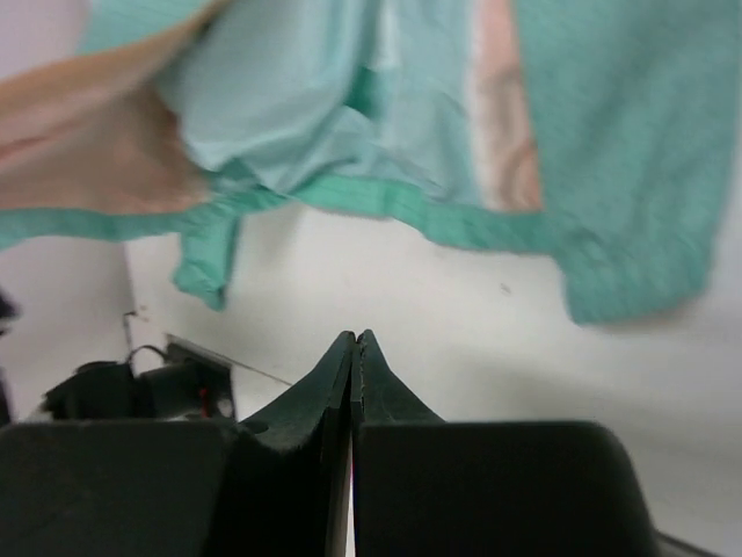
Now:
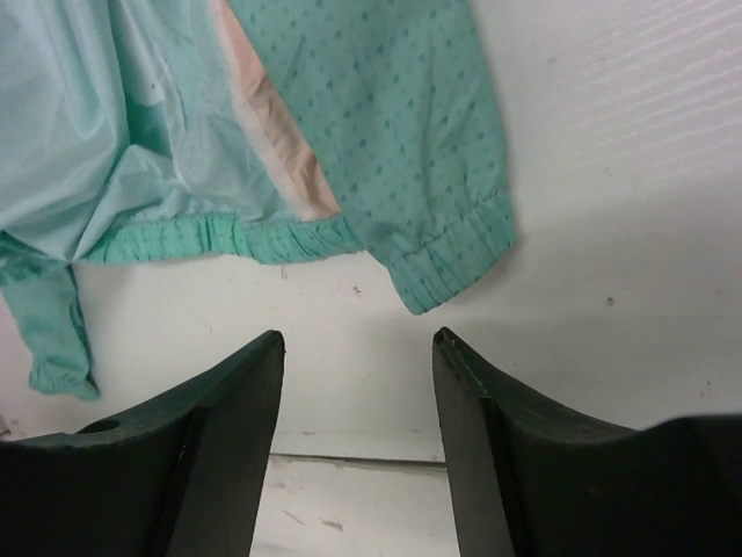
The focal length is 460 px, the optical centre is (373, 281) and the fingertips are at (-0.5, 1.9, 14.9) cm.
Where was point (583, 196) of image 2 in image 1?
out of view
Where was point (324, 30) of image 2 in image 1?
[596, 39]
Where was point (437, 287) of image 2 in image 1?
[612, 303]
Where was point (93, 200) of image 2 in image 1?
[306, 145]
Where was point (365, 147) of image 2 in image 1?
[591, 153]
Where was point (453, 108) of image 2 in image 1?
[689, 141]
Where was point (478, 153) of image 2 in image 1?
[697, 190]
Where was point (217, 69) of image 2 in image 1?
[460, 54]
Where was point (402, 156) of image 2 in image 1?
[625, 170]
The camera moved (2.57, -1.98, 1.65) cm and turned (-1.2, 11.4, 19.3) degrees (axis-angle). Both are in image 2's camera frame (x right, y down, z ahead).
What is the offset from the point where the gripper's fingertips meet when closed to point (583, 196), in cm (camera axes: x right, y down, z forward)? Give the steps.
Match in image 1: out of view, so can't triangulate
Depth ≈ 15.2 cm
Right of the camera = (x - centre x) × depth / focal length = (583 - 373) × 15.2 / 460 = 6.9 cm
Down from the camera = (y - centre y) × depth / focal length = (196 - 281) × 15.2 / 460 = -2.8 cm
Offset = (right, down, depth) - fingertips = (6.9, -2.8, 15.2) - (-0.5, 1.9, 14.9) = (7.4, -4.7, 0.3) cm
Between the fingers? no
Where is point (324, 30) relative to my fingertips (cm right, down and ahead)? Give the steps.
Match in image 1: (596, 39)
Lens distortion: small
With the camera's turn undone = (596, 39) rotated by (1.2, -11.4, -19.3) degrees = (408, -3)
Parallax in x = 408 - 324 = 84 px
Pixels from centre = 408 - 373 = 35 px
Depth = (focal length × move right - pixels from centre × move ahead) / parallax = (460 × 2.57 - 35 × 1.65) / 84 = (1182.2 - 57.75) / 84 = 1124.45 / 84 = 13.4 cm
Right of the camera = (x - centre x) × depth / focal length = (324 - 373) × 13.4 / 460 = -1.4 cm
Down from the camera = (y - centre y) × depth / focal length = (30 - 281) × 13.4 / 460 = -7.3 cm
Offset = (right, down, depth) - fingertips = (-1.4, -7.3, 13.4) - (-0.5, 1.9, 14.9) = (-0.9, -9.2, -1.5) cm
Between the fingers? no
